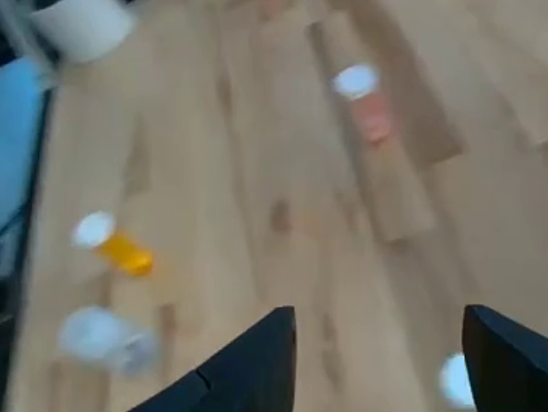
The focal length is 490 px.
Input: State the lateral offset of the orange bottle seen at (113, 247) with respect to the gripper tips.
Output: Left by 18.2 cm
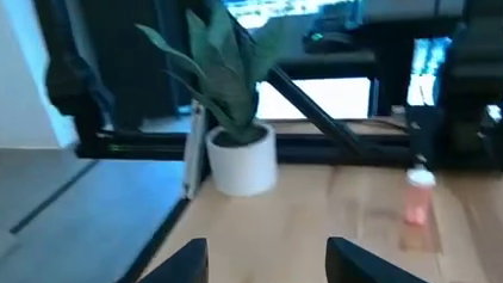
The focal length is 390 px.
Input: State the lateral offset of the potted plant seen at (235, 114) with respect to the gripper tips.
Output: Left by 1.4 cm
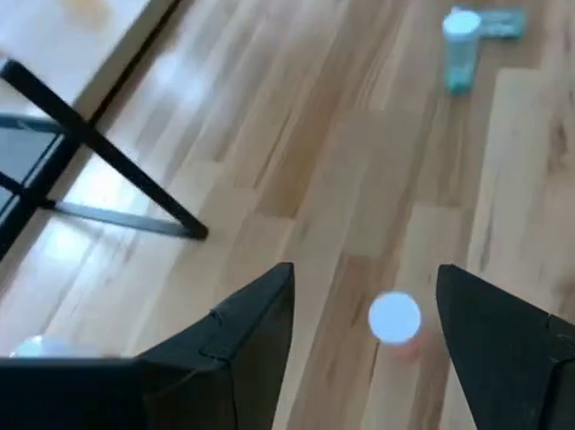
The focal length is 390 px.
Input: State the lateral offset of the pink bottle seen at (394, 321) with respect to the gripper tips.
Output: Right by 1.8 cm
